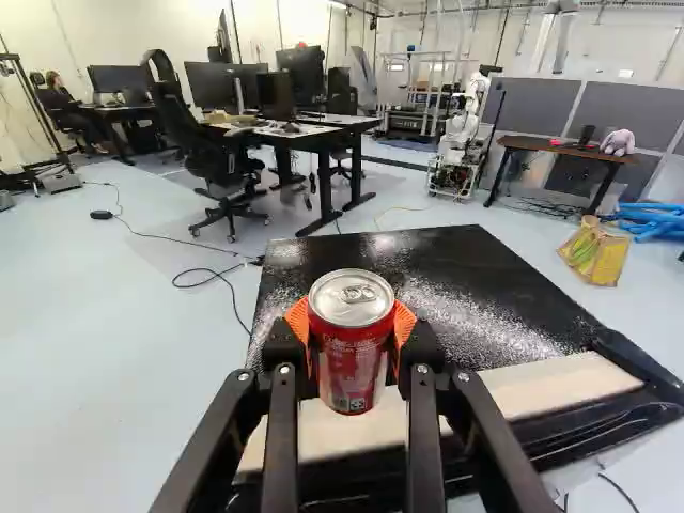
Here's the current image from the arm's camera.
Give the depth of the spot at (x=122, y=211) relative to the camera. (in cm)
roughly 246.6 cm
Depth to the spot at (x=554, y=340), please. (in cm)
roughly 31.8 cm
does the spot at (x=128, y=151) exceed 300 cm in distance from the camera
yep
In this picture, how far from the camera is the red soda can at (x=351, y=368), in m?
roughly 0.162 m
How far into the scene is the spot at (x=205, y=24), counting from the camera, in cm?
roughly 433.8 cm
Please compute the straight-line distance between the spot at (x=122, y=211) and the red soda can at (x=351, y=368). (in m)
roughly 3.282 m
